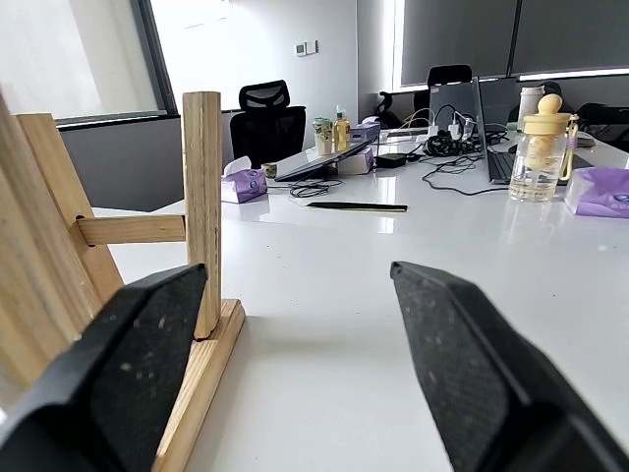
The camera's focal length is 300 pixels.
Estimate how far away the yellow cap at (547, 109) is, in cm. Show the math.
Actual span ≈ 6.8 cm
Edges: (547, 95), (547, 135)
Span in pixels = 135 − 95 = 40 px
Distance = focal length × actual span ÷ span in pixels = 300 × 6.8 ÷ 40 = 51.0 cm
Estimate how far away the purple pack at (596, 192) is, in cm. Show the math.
Actual span ≈ 8.2 cm
Edges: (596, 167), (596, 215)
Span in pixels = 215 − 167 = 48 px
Distance = focal length × actual span ÷ span in pixels = 300 × 8.2 ÷ 48 = 51.2 cm
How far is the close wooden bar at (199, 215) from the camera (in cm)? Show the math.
Actual span ≈ 2.5 cm
Edges: (186, 215), (220, 215)
Span in pixels = 220 − 186 = 34 px
Distance = focal length × actual span ÷ span in pixels = 300 × 2.5 ÷ 34 = 22.1 cm
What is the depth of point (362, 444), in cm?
20.8
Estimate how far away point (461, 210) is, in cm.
57.8
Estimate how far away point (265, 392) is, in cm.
25.2
